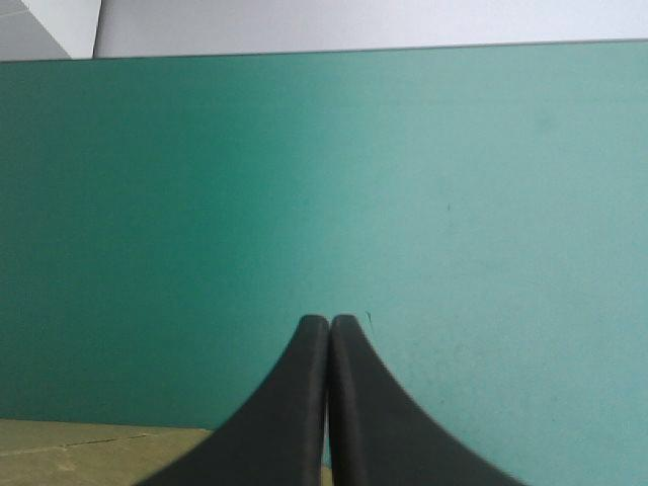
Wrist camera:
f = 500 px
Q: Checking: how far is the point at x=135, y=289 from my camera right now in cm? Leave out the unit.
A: 34.2
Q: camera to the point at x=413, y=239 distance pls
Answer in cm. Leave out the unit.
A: 32.5
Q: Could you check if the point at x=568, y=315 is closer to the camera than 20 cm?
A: No
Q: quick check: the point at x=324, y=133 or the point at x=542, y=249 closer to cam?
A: point at x=542, y=249
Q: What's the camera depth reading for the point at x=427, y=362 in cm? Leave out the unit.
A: 28.9
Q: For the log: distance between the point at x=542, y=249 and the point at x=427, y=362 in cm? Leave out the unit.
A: 10.0
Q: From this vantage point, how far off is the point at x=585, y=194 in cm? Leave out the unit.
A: 32.1
